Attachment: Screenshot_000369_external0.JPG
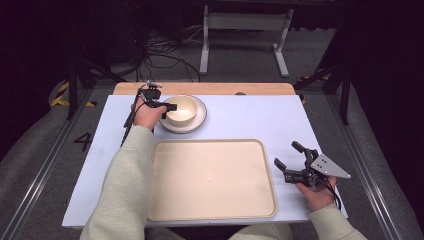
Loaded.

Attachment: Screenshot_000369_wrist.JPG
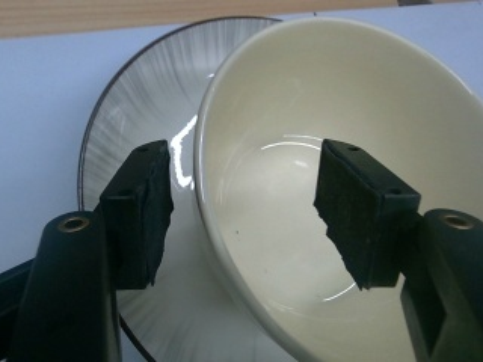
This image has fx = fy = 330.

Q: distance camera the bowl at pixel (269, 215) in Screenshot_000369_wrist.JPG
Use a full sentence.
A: The image puts the bowl at pixel (269, 215) in Screenshot_000369_wrist.JPG at a depth of 16.3 cm.
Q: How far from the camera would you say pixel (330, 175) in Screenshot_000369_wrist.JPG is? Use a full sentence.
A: The z-distance from the camera to pixel (330, 175) in Screenshot_000369_wrist.JPG is 10.2 cm.
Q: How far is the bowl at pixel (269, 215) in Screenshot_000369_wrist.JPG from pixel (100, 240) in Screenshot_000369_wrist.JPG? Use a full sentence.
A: The straight-line distance between the bowl at pixel (269, 215) in Screenshot_000369_wrist.JPG and pixel (100, 240) in Screenshot_000369_wrist.JPG is 10.7 cm.
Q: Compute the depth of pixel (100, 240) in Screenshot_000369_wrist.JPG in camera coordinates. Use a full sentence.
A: The camera sees pixel (100, 240) in Screenshot_000369_wrist.JPG at a depth of 6.4 cm.
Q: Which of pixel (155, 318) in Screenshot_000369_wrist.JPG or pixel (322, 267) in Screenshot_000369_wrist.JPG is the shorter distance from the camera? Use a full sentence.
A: Of pixel (155, 318) in Screenshot_000369_wrist.JPG and pixel (322, 267) in Screenshot_000369_wrist.JPG, the one in front from the camera's view is pixel (155, 318) in Screenshot_000369_wrist.JPG.
